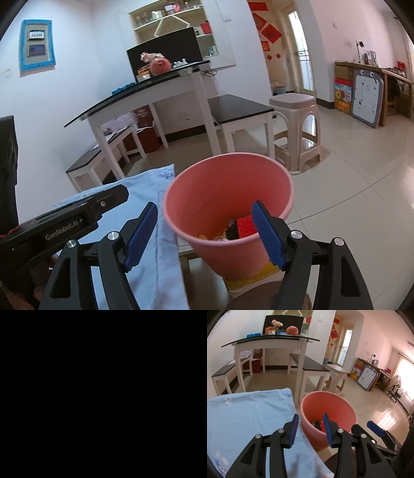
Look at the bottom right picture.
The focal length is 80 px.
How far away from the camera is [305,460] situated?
15.1 cm

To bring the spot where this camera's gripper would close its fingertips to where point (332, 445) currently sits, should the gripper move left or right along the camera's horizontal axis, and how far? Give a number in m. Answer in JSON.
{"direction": "right", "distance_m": 0.022}

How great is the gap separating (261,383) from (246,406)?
1.138 meters

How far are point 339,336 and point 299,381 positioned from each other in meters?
3.187

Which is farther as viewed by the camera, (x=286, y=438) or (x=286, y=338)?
(x=286, y=338)

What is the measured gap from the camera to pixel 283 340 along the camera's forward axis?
0.470 meters

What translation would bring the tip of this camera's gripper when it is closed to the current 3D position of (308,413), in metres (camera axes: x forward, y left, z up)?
(0.247, 0.012, -0.056)

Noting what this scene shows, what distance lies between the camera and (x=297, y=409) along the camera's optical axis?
2.996 feet

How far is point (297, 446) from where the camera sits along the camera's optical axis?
0.177 meters

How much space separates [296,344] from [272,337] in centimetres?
20.4

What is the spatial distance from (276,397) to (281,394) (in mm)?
25

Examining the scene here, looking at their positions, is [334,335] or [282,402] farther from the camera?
[334,335]

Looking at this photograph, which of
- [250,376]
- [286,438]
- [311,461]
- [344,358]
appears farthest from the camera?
[344,358]

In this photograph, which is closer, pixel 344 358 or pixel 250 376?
pixel 250 376

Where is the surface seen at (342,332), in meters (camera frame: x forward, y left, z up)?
(2.322, -1.292, 2.588)

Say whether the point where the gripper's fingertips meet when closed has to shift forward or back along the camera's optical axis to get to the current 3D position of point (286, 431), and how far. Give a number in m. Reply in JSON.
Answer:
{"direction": "back", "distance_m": 0.051}

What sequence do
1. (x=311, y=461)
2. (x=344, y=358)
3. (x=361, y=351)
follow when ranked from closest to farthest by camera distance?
(x=311, y=461), (x=361, y=351), (x=344, y=358)

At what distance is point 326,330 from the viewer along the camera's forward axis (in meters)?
1.390

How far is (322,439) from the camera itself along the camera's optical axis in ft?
0.677

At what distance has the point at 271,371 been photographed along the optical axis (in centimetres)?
158.7

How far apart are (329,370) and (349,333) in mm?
2874

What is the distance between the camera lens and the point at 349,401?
127.7 centimetres

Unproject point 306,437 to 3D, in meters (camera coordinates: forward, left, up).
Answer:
(0.208, 0.012, -0.126)

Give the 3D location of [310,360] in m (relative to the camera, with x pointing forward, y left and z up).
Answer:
(1.068, 0.012, 0.490)

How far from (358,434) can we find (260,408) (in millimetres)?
302

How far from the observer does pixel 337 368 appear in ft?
3.341

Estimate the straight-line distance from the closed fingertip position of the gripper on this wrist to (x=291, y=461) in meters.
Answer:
0.141
